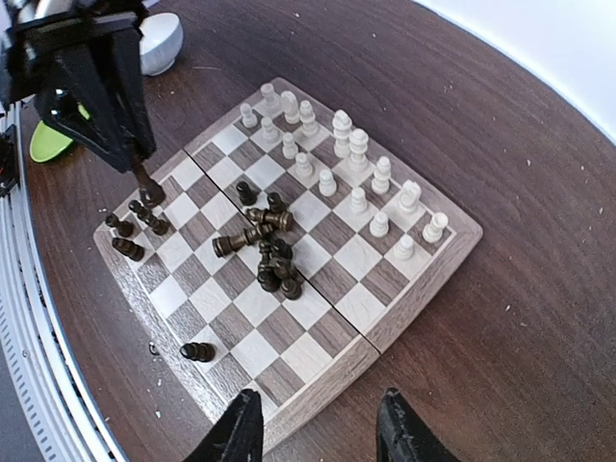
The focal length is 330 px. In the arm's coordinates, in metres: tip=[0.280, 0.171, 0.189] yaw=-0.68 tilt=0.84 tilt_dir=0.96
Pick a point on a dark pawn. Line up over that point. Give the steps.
Dark pawn: at (195, 351)
Where the gripper would land: (334, 382)
Gap right in the picture ≈ -0.101 m
Gap up in the picture ≈ 0.020 m
Picture right, in the arm's axes = (cos(yaw), sin(yaw)) = (cos(-0.68), sin(-0.68)) = (0.778, -0.629)
Picture up, in the arm's axes = (-sin(yaw), cos(yaw)) = (0.629, 0.778)
Move = gap right × picture right + gap up × picture up = -0.101 × (0.778, -0.629) + 0.020 × (0.629, 0.778) = (-0.066, 0.079) m
Goal = tip + move = (0.280, 0.171) + (-0.066, 0.079) = (0.214, 0.250) m
Length of the move = √((-0.066)² + 0.079²) = 0.103 m
Lined up before the move (within 0.02 m)? 0.103 ≥ 0.02, so no
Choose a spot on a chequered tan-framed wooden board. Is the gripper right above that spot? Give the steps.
Chequered tan-framed wooden board: at (300, 350)
Where the gripper would land: (334, 382)
Gap right in the picture ≈ -0.027 m
Gap up in the picture ≈ 0.025 m
Picture right, in the arm's axes = (cos(yaw), sin(yaw)) = (cos(-0.68), sin(-0.68)) = (0.778, -0.629)
Picture up, in the arm's axes = (-sin(yaw), cos(yaw)) = (0.629, 0.778)
Move = gap right × picture right + gap up × picture up = -0.027 × (0.778, -0.629) + 0.025 × (0.629, 0.778) = (-0.005, 0.036) m
Goal = tip + move = (0.280, 0.171) + (-0.005, 0.036) = (0.275, 0.207) m
Length of the move = √((-0.005)² + 0.036²) = 0.036 m
Lined up (within 0.02 m)? 0.036 ≥ 0.02, so no
